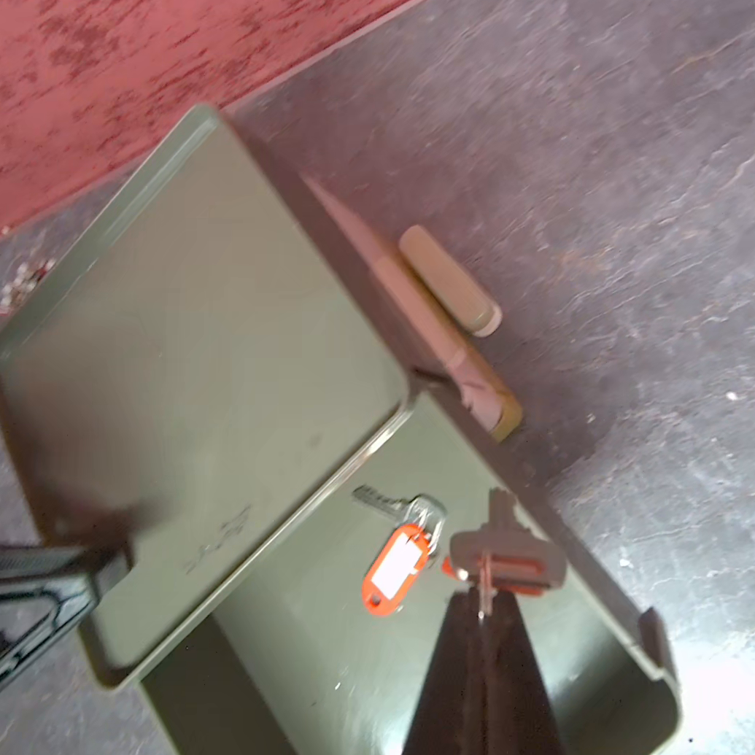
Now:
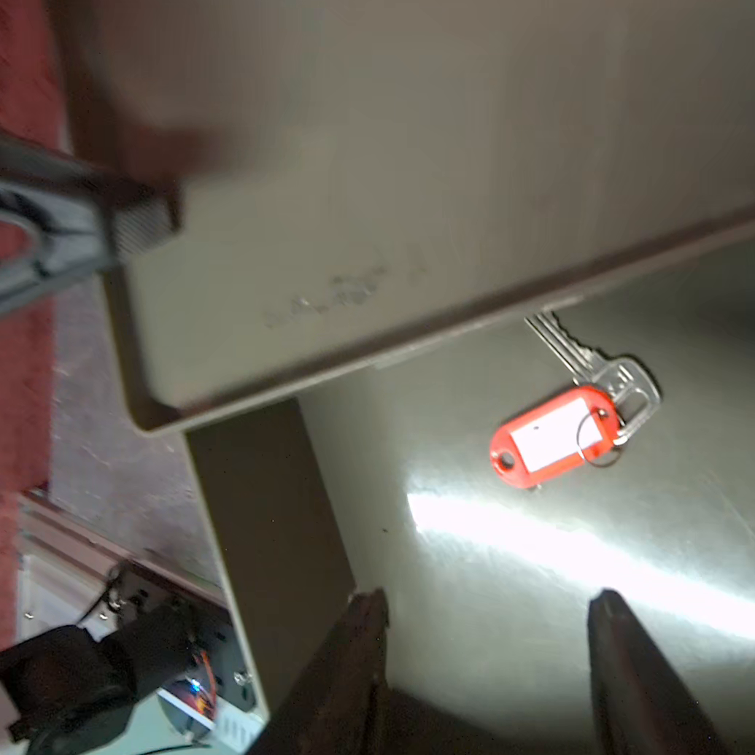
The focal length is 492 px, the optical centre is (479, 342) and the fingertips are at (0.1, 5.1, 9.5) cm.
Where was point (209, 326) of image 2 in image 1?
[147, 592]
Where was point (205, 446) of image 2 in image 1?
[157, 685]
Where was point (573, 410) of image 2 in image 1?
[400, 544]
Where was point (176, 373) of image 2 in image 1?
[126, 642]
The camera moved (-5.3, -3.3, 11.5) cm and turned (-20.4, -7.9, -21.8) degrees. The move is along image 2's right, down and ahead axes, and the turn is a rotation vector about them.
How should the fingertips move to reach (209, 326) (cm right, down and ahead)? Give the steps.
In image 1: (147, 592)
Lens distortion: small, but non-square pixels can throw off triangulation
Estimated depth: about 15.0 cm
Right of the camera = (x - centre x) * depth / focal length = (209 - 479) * 15.0 / 492 = -8.2 cm
Down from the camera = (y - centre y) * depth / focal length = (326 - 342) * 15.0 / 492 = -0.5 cm
From the fingertips = (right, down, depth) - fingertips = (-8.2, -0.5, 15.0) - (0.1, 5.1, 9.5) = (-8.3, -5.6, 5.5) cm
If I closed now, would that point be between the fingertips? no
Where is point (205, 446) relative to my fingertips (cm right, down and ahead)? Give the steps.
In image 1: (157, 685)
Lens distortion: small, but non-square pixels can throw off triangulation
Estimated depth: about 17.0 cm
Right of the camera: about -9.5 cm
Down from the camera: about 3.3 cm
From the fingertips = (right, down, depth) - fingertips = (-9.5, 3.3, 17.0) - (0.1, 5.1, 9.5) = (-9.6, -1.8, 7.5) cm
If I closed now, would that point be between the fingertips? no
